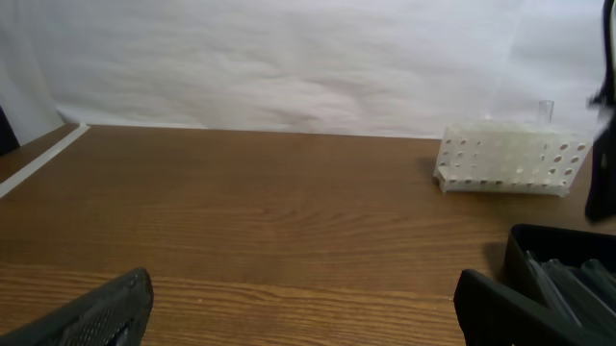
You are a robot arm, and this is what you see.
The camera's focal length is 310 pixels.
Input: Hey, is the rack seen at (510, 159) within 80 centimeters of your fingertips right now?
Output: yep
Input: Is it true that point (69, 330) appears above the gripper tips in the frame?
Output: nope
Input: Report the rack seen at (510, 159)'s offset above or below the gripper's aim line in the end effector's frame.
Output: down 9.8 centimeters
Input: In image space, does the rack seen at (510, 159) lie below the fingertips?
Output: nope
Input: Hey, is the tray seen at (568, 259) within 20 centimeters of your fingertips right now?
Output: nope
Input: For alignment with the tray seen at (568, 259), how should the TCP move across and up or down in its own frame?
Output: right 28.1 centimeters, then down 15.5 centimeters
